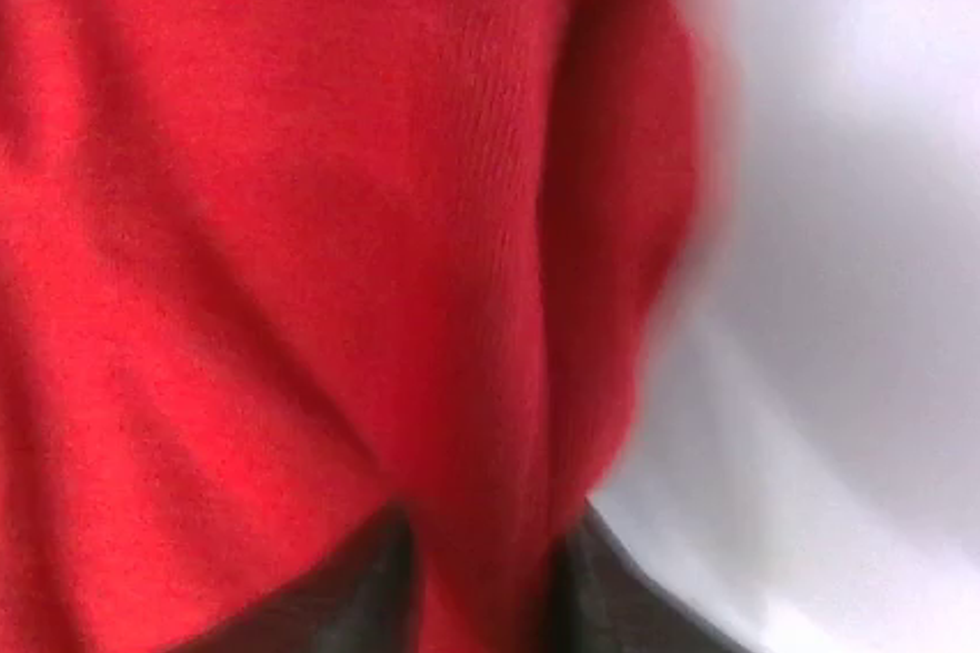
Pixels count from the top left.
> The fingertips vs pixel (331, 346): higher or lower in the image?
Lower
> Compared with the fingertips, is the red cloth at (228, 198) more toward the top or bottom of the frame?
Top
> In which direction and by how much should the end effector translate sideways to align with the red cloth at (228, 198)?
Left 42 millimeters
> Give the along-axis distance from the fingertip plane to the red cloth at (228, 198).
38 millimeters
